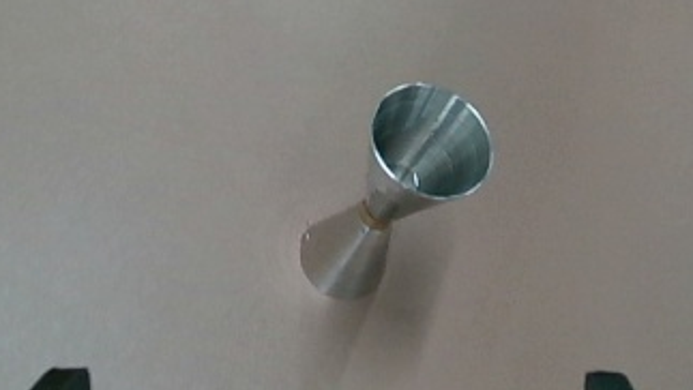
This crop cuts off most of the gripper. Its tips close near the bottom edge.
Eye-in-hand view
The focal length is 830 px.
For the next grasp on the jigger at [432, 140], shift left or shift right?
Answer: right
Tell me whether the jaws would still fall short of the jigger at [432, 140] once pushed 0.2 meters along their axis. Reply YES or NO.
Answer: NO
To aim at the jigger at [432, 140], must I shift up or down in what my camera sees?
Answer: up
